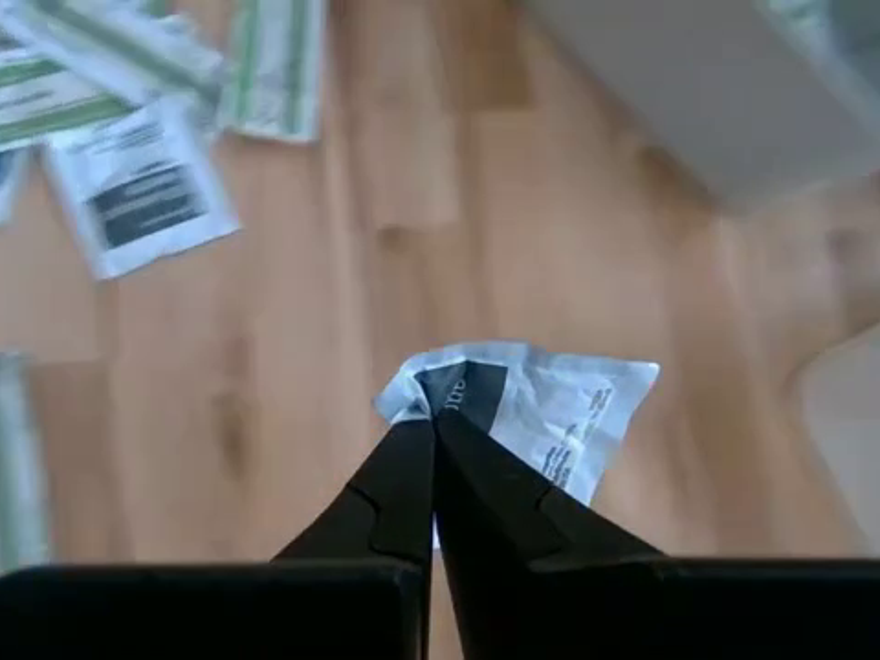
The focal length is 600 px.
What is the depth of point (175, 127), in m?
0.224
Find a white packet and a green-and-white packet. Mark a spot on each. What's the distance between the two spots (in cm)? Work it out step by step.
White packet: pixel (136, 182), depth ≈ 21.7 cm
Green-and-white packet: pixel (279, 26), depth ≈ 23.9 cm
Difference across the image ≈ 8.4 cm
Depth difference = 23.9 - 21.7 = 2.2 cm
Straight-line distance = √(difference across the image² + depth difference²) = √(8.4² + 2.2²) = 8.7 cm
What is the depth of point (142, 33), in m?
0.226
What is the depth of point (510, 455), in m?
0.084
